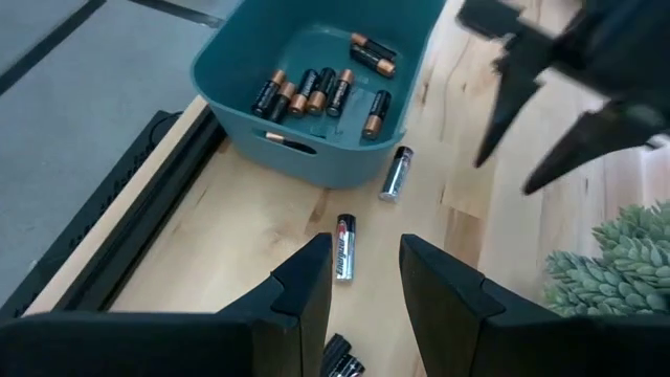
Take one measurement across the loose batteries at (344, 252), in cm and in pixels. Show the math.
Real span: about 4.9 cm
Endpoints: (344, 281), (346, 214)
Span in pixels = sqrt((346 - 344)^2 + (281 - 214)^2) = 67 px
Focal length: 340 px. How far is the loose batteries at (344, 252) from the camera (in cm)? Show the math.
Depth = focal length * real span / span in pixels = 340 * 4.9 / 67 = 24.9 cm
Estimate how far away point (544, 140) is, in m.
0.319
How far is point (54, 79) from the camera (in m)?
1.356
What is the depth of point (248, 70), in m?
0.282
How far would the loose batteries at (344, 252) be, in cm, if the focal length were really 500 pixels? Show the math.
Depth = focal length * real span / span in pixels = 500 * 4.9 / 67 = 36.6 cm
